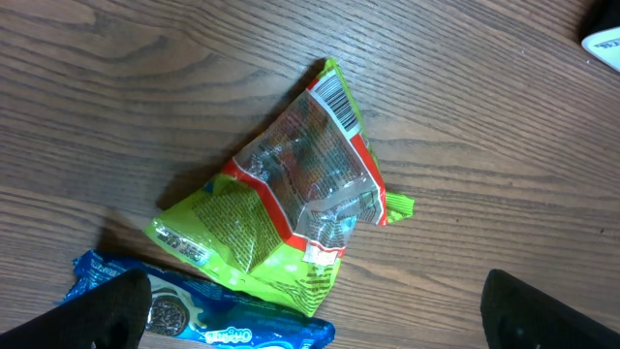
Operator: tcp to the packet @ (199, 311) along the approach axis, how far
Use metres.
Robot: 0.084 metres
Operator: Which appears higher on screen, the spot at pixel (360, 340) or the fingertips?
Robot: the fingertips
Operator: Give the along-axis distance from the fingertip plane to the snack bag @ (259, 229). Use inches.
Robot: 3.7 inches
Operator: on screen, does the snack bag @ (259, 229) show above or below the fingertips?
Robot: above
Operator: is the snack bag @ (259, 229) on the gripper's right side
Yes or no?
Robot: no
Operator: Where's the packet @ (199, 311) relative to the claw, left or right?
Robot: left
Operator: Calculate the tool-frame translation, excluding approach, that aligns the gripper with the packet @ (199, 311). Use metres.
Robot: left by 0.078 metres, down by 0.110 metres
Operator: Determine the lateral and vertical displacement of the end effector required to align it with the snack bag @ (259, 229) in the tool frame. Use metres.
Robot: left by 0.033 metres, down by 0.047 metres
